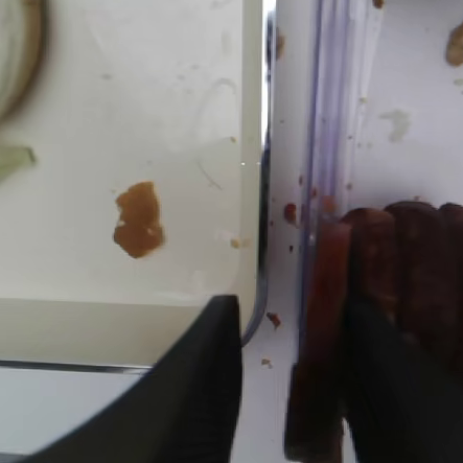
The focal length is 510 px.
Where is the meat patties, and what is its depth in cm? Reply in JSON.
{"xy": [322, 347], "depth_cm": 10.9}
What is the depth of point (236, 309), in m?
0.111
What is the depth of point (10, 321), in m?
0.173
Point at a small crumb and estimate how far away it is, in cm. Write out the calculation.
Location: (137, 218)
Edges: (131, 186), (141, 256)
Span in pixels = sqrt((141 - 131)^2 + (256 - 186)^2) = 71 px
True span ≈ 2.5 cm
Distance = focal length * true span / span in pixels = 510 * 2.5 / 71 = 18.0 cm
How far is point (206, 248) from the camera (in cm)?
17.2
